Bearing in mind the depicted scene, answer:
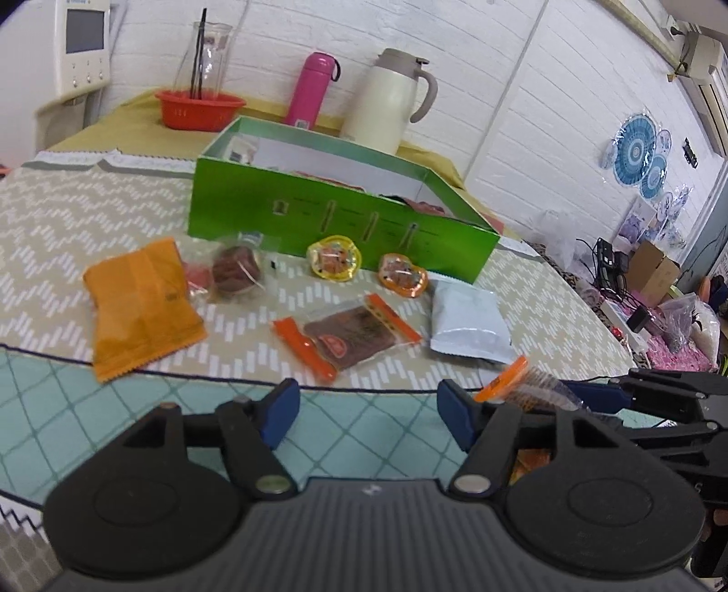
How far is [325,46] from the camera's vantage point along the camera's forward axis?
0.579 m

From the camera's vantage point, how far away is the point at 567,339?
1.169 feet

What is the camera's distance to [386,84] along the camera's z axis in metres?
0.580

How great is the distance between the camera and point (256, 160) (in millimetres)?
404

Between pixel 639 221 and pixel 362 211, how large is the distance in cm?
155.0

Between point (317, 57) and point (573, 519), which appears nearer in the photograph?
point (573, 519)

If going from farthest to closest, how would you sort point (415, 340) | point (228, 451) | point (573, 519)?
point (415, 340) > point (228, 451) > point (573, 519)

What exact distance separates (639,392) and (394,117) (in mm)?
644

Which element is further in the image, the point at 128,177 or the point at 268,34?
the point at 268,34

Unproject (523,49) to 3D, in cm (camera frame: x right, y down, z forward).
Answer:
(39.7, -67.7, 65.3)

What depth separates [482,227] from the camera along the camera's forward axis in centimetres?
33.8

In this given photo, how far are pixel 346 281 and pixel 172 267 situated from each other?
14.0 cm

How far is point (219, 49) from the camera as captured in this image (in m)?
0.442

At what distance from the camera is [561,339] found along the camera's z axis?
1.151 feet

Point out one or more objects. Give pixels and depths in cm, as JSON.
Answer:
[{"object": "dried-meat pack", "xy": [350, 339], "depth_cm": 21.9}, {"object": "cream jug", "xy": [393, 101], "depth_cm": 59.8}, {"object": "brown round snack", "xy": [234, 273], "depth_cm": 20.4}, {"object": "open green box", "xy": [336, 214], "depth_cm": 26.5}, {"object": "silver pouch", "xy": [469, 320], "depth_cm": 25.6}, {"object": "orange packet", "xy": [142, 300], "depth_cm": 14.6}]

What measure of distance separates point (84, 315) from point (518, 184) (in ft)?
3.487

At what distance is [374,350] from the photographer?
0.727 feet

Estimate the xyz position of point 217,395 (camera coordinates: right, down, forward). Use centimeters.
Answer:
(-8.0, 4.7, 15.5)
